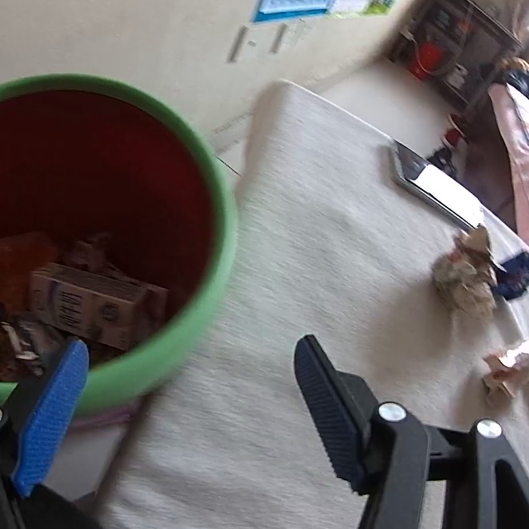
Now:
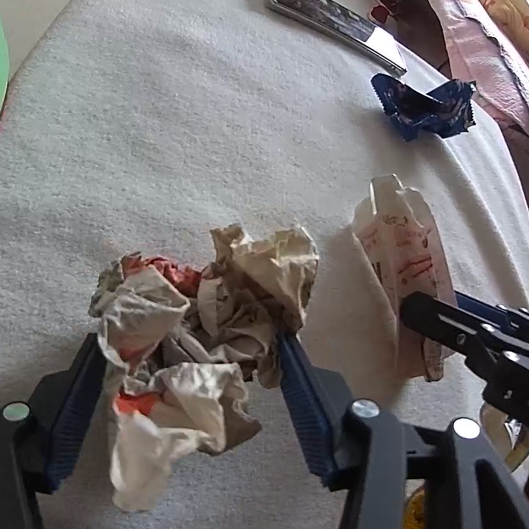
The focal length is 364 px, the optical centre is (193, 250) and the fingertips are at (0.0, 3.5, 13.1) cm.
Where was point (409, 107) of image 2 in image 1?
[486, 275]
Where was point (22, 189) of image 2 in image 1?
[247, 339]
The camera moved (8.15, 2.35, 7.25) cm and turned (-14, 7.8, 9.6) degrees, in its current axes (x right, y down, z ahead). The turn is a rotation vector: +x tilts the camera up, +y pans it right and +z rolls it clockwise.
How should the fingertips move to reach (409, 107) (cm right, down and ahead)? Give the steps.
Same point in image 1: (486, 275)
Lens distortion: too large to triangulate
Depth ≈ 23.8 cm
Right of the camera ≈ 17.4 cm
Down from the camera ≈ -11.4 cm
From the fingertips = (right, down, depth) - fingertips = (17.4, -11.4, 23.8) - (0.0, 3.5, 13.1) = (17.4, -14.9, 10.7) cm
Is that point where the fingertips would close? no
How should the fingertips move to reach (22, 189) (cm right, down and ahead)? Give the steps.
Same point in image 1: (247, 339)
Lens distortion: too large to triangulate
Depth ≈ 14.5 cm
Right of the camera ≈ -7.4 cm
Down from the camera ≈ -2.7 cm
From the fingertips = (right, down, depth) - fingertips = (-7.4, -2.7, 14.5) - (0.0, 3.5, 13.1) = (-7.4, -6.2, 1.4) cm
Is that point where the fingertips would close? no
